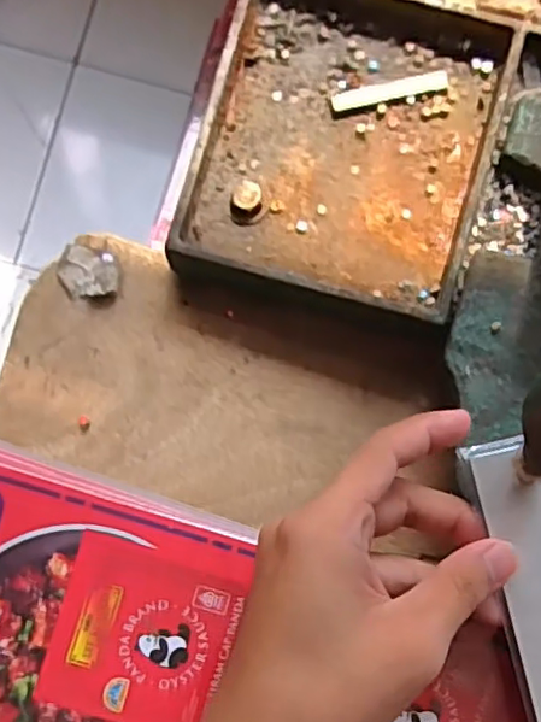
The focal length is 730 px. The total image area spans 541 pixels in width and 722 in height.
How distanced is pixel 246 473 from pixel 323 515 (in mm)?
114

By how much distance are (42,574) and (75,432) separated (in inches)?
3.19

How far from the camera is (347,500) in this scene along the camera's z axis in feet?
0.791

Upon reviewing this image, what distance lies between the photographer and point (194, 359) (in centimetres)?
36.6

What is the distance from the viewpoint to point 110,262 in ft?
1.230

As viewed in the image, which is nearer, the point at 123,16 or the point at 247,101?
the point at 247,101

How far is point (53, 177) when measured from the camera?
4.247 feet

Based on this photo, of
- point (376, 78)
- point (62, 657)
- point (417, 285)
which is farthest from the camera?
point (376, 78)

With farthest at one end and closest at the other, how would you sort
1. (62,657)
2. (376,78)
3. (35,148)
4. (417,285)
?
(35,148) → (376,78) → (417,285) → (62,657)

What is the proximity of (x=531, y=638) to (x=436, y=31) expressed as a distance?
285 millimetres

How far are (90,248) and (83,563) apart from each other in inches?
6.13

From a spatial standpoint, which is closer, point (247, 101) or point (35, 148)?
point (247, 101)

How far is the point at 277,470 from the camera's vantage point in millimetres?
348

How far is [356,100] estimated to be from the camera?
0.386 meters

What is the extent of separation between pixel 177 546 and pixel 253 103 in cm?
21.6

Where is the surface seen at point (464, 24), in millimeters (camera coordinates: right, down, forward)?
(91, -147, 385)

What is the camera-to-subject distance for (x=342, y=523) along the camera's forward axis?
0.236 metres

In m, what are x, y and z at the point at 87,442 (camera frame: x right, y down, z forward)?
(-0.086, 0.042, 0.355)

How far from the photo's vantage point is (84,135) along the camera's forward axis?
1.330m

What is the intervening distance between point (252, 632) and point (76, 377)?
0.575ft

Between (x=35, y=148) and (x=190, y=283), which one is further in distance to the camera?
(x=35, y=148)

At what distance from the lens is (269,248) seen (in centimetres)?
36.7

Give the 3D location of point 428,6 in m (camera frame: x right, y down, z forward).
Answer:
(0.075, -0.155, 0.390)
